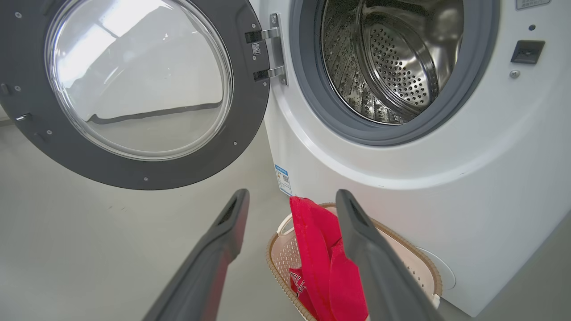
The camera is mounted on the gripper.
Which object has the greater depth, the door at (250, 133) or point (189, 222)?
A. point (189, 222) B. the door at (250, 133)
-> A
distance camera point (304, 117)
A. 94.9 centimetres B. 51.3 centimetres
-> B
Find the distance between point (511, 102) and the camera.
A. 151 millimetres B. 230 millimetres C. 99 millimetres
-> B
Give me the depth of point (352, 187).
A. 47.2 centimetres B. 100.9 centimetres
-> A
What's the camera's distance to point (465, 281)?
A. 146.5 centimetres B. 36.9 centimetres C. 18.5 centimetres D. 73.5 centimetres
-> B
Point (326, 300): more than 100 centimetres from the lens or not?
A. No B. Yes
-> A
